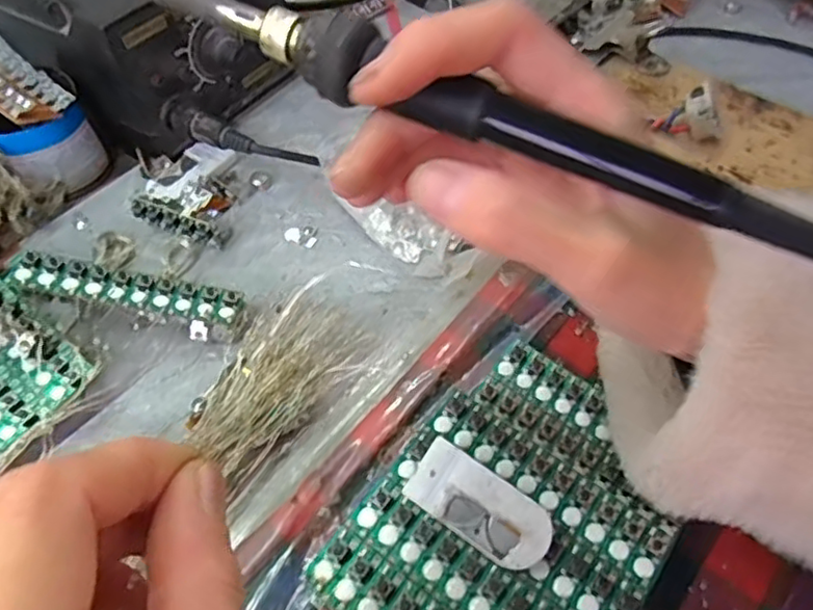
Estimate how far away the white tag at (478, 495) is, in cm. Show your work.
Endpoints: (417, 463), (546, 554)
Actual size ≈ 5.4 cm
Size in the image = √((546 − 417)² + (554 − 463)²) = 158 px
Focal length ≈ 640 px
Distance = focal length × actual size / size in the image = 640 × 5.4 / 158 = 21.9 cm
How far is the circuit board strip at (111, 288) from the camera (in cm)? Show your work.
Endpoints: (8, 268), (241, 314)
Actual size ≈ 10.5 cm
Size in the image = √((241 − 8)² + (314 − 268)²) = 237 px
Distance = focal length × actual size / size in the image = 640 × 10.5 / 237 = 28.4 cm
